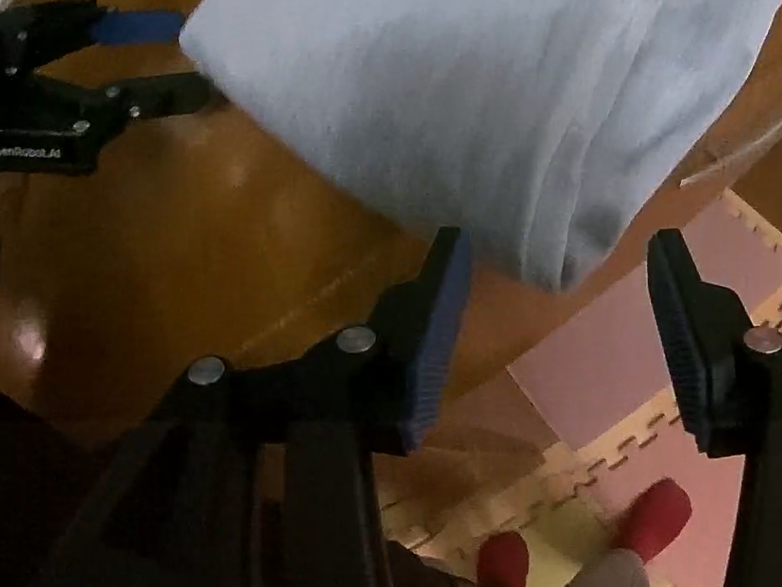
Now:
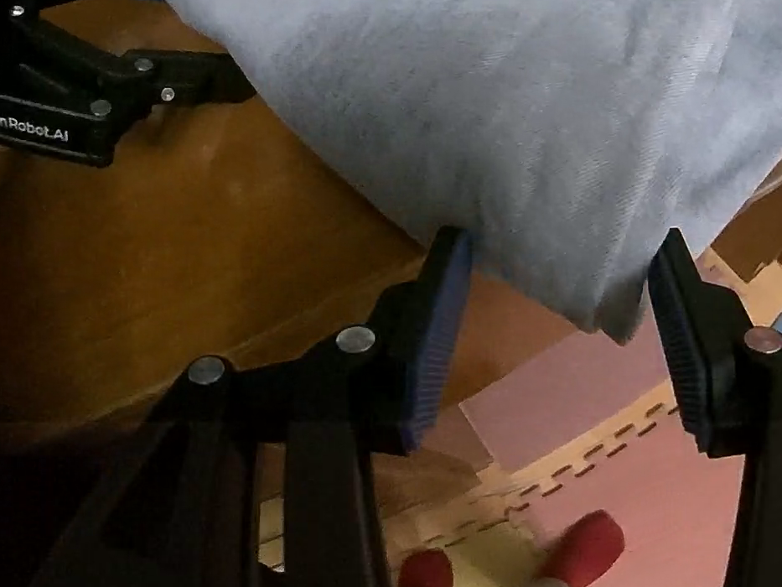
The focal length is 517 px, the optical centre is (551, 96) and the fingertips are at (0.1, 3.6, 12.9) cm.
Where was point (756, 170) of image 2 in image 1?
[686, 137]
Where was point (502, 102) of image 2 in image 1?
[442, 112]
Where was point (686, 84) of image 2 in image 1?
[592, 73]
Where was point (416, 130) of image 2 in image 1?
[382, 146]
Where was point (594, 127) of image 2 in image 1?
[519, 124]
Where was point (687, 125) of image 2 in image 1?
[607, 107]
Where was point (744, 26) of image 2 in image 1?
[675, 5]
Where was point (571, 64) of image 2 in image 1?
[500, 71]
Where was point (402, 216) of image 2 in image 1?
[392, 216]
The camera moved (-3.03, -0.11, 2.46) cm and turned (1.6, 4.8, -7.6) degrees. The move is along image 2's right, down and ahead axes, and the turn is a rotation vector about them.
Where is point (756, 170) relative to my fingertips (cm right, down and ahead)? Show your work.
Same point in image 1: (686, 137)
Lens distortion: too large to triangulate
Depth: about 13.7 cm
Right of the camera: about 5.8 cm
Down from the camera: about 2.1 cm
Offset = (right, down, depth) - fingertips = (5.8, 2.1, 13.7) - (0.1, 3.6, 12.9) = (5.7, -1.5, 0.8) cm
Would the fingertips close on that exact spot? no
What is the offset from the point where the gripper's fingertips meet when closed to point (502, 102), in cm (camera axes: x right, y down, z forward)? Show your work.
Same point in image 1: (442, 112)
Lens distortion: small
Without the rotation = (442, 112) rotated by (-1.6, -4.8, 7.6) degrees = (394, 109)
Shift in x = 394 - 502 = -108 px
Pixels from centre = 394 - 551 = -157 px
Depth = (focal length * move right - pixels from centre * move ahead) / shift = (517 * (-3.03) - (-157) * 2.46) / (-108) = (-1566.51 - (-386.22)) / (-108) = -1180.29 / (-108) = 10.9 cm
Right of the camera = (x - centre x) * depth / focal length = (502 - 551) * 10.9 / 517 = -1.0 cm
Down from the camera = (y - centre y) * depth / focal length = (102 - 96) * 10.9 / 517 = 0.1 cm
Offset = (right, down, depth) - fingertips = (-1.0, 0.1, 10.9) - (0.1, 3.6, 12.9) = (-1.1, -3.5, -2.0) cm
Would the fingertips close on that exact spot? no
